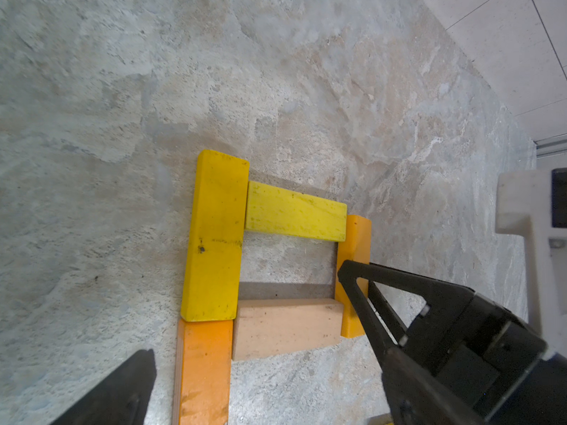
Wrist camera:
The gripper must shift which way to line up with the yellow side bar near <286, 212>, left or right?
right
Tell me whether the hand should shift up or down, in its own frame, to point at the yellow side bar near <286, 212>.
up
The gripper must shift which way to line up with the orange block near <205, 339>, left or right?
left
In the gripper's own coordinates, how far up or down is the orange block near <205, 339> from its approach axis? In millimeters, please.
down 24
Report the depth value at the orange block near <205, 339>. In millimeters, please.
130
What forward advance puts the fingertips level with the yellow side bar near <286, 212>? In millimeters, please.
82
